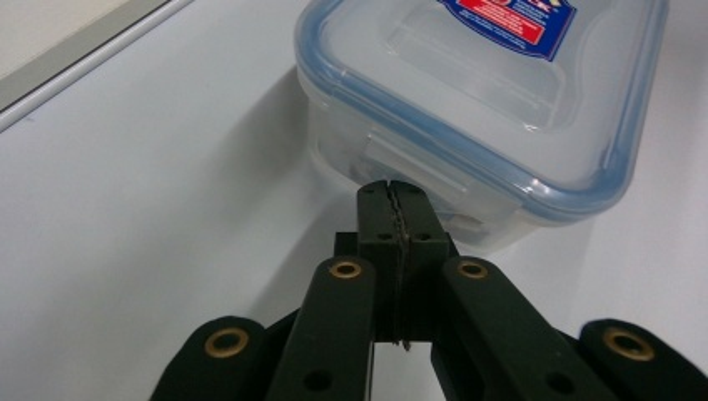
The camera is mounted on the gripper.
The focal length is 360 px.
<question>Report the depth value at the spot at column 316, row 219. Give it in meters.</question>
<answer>The spot at column 316, row 219 sits about 0.124 m away.</answer>
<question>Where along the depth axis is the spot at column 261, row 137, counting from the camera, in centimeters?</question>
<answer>It's about 13.5 cm away.</answer>
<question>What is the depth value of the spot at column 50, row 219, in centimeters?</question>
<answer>That's 11.1 cm.</answer>
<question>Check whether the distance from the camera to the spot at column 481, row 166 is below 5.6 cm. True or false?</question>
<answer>false</answer>
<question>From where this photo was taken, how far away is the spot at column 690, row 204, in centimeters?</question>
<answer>The camera is 15.1 cm from the spot at column 690, row 204.</answer>
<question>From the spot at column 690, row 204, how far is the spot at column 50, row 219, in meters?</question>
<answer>0.239 m or so.</answer>
